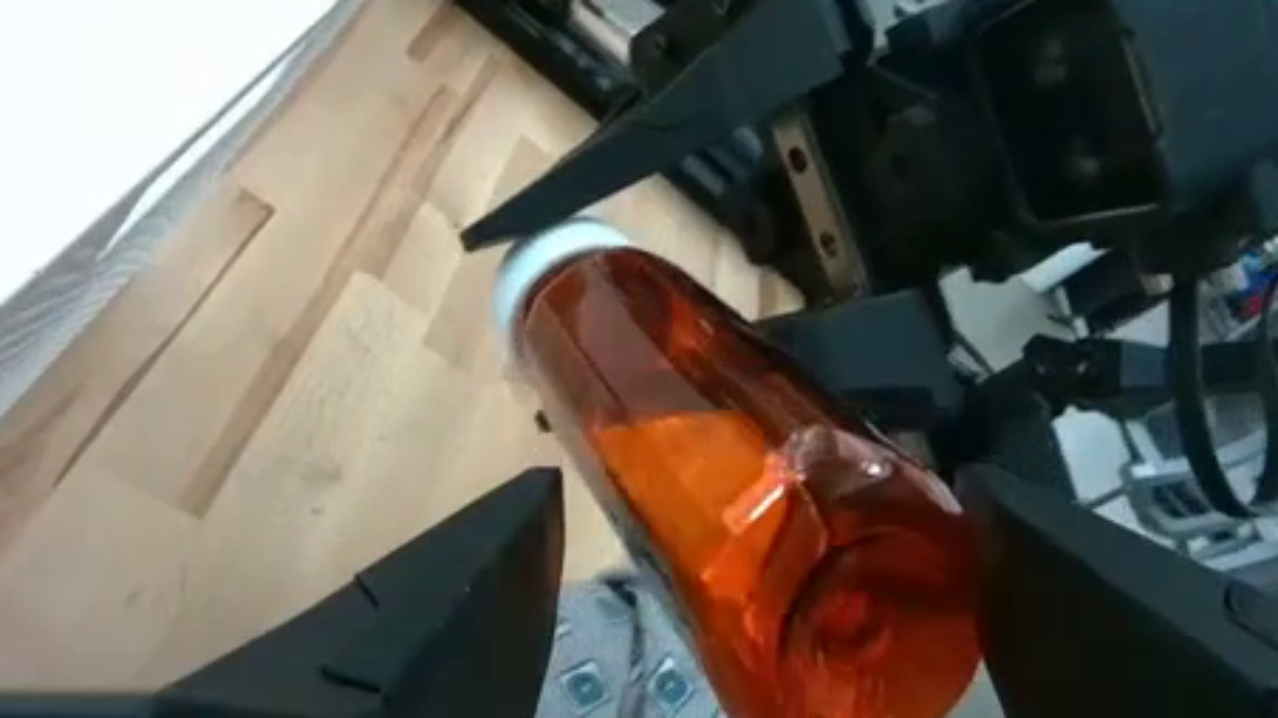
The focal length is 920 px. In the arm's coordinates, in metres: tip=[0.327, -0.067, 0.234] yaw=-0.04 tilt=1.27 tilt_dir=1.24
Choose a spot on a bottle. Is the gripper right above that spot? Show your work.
Bottle: at (795, 532)
Spot straight below the gripper: (765, 499)
Error right in the picture ≈ -0.008 m (measured parallel to the ground, though from here the point appears right of the landing spot)
Error up in the picture ≈ -0.014 m
Picture right, in the arm's axes = (cos(yaw), sin(yaw)) = (cos(-0.04), sin(-0.04)) = (0.999, -0.040)
Picture up, in the arm's axes = (-sin(yaw), cos(yaw)) = (0.040, 0.999)
Move = error right · picture right + error up · picture up = -0.008 · (0.999, -0.040) + (-0.014) · (0.040, 0.999) = (-0.009, -0.014) m
Goal = tip + move = (0.327, -0.067) + (-0.009, -0.014) = (0.318, -0.081) m
Length of the move = √((-0.009)² + (-0.014)²) = 0.017 m
Lined up (within 0.02 m)? 0.017 < 0.02, so yes
